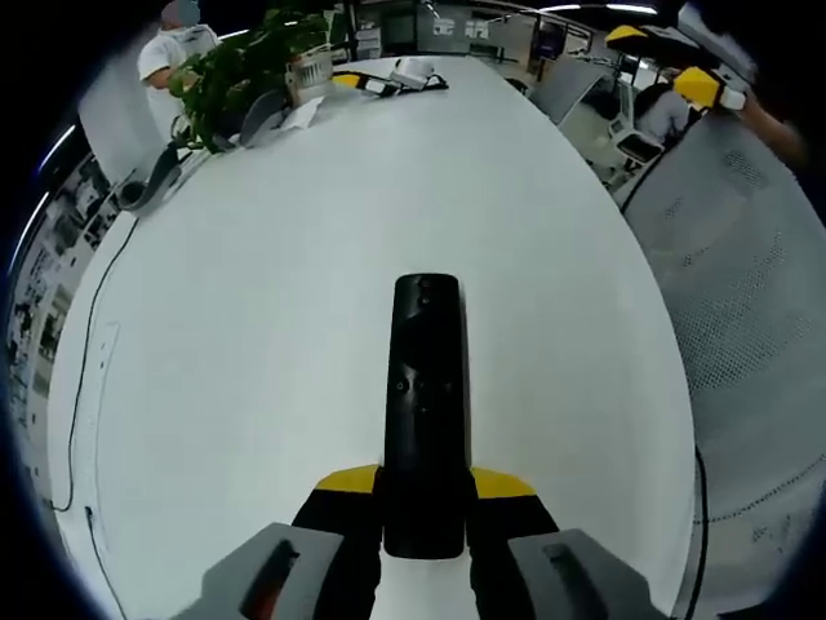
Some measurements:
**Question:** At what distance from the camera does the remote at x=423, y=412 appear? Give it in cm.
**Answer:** 11.4cm

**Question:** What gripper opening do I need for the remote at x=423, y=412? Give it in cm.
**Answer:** 3.7cm

